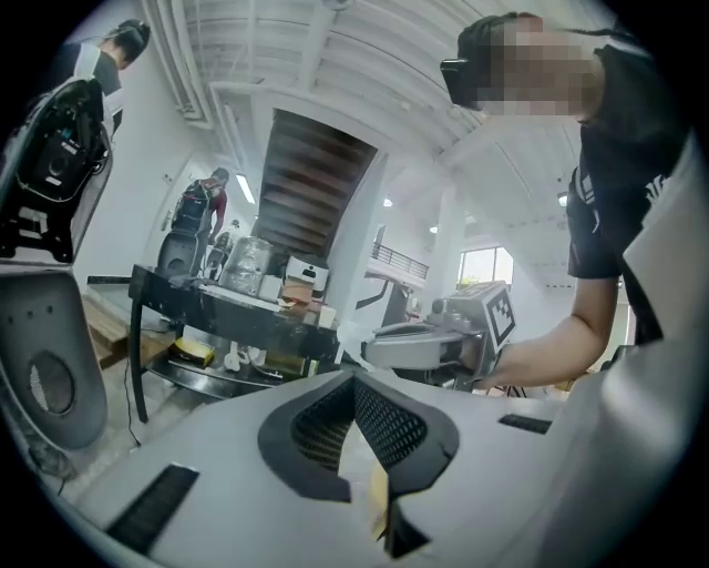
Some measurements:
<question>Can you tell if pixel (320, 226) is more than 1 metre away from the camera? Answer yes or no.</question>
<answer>Yes</answer>
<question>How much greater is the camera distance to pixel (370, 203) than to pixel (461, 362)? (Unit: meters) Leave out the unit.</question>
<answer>1.41</answer>
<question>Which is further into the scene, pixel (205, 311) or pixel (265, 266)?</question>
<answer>pixel (265, 266)</answer>
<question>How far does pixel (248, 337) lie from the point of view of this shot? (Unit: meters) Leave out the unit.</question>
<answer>0.56</answer>
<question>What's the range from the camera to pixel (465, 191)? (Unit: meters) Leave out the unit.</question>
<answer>1.71</answer>
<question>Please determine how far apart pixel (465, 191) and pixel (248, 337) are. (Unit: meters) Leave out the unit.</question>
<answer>2.53</answer>
